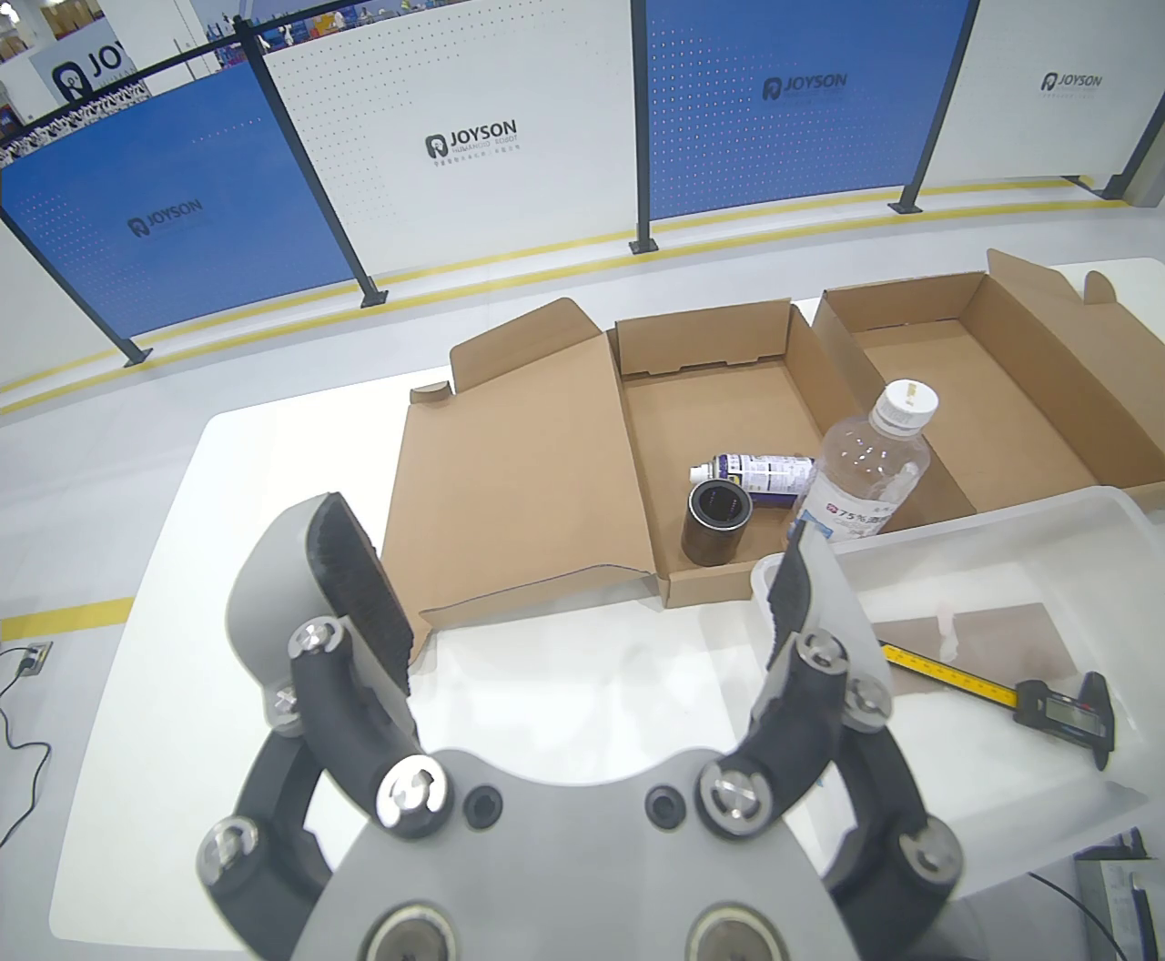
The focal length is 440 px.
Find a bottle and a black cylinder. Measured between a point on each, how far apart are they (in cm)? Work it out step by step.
Bottle: pixel (871, 461), depth: about 27.7 cm
Black cylinder: pixel (717, 509), depth: about 37.5 cm
Offset in the image plane: about 7.6 cm
Depth offset = 37.5 - 27.7 = 9.8 cm
Distance = sqrt(offset in the image plane^2 + depth offset^2) = sqrt(7.6^2 + 9.8^2) = 12.4 cm
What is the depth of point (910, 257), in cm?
194.7
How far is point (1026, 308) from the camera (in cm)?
44.7
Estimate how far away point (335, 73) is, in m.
1.586
